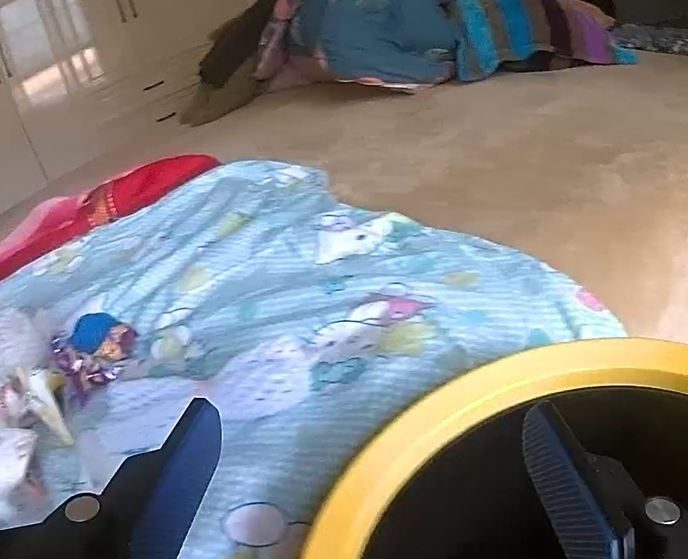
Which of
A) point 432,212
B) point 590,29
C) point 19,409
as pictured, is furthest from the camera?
point 590,29

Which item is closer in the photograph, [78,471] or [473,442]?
[473,442]

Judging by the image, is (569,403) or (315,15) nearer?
(569,403)

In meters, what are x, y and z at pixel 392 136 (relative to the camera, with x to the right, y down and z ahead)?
(0.082, -0.248, 0.835)

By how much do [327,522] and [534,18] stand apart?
1096mm

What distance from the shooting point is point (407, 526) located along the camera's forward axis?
0.745 feet

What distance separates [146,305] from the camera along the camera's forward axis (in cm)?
49.3

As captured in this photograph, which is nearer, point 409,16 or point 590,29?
point 590,29

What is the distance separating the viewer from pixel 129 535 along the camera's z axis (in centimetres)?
7.2

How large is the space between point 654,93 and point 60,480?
968mm

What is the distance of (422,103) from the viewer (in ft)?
3.219

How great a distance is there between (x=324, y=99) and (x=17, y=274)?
36.38 inches

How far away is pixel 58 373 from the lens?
36.8 centimetres

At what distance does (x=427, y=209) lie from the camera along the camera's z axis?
549mm

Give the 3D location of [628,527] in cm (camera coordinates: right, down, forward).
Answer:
(4.7, 4.2, 6.6)

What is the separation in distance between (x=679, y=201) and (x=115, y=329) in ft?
1.912

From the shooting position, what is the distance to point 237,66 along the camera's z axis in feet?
5.231

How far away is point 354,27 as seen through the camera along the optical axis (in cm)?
100.8

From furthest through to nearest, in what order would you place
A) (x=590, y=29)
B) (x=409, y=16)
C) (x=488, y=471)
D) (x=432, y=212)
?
(x=409, y=16), (x=590, y=29), (x=432, y=212), (x=488, y=471)

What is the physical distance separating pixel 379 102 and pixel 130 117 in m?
2.175

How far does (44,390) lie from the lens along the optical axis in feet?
1.127

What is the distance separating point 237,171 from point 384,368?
50.8 cm

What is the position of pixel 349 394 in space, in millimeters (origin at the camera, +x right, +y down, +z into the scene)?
(3, 72, 306)
